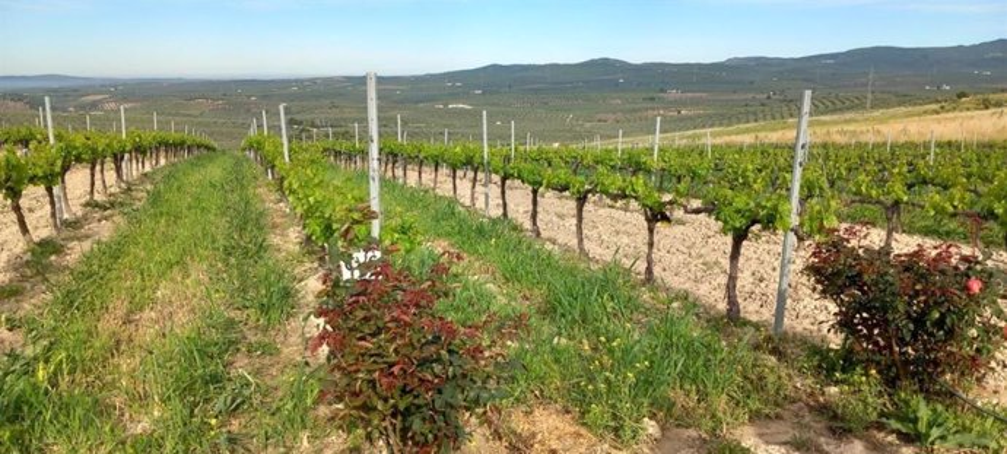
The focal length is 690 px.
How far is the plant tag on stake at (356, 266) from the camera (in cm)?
370.8
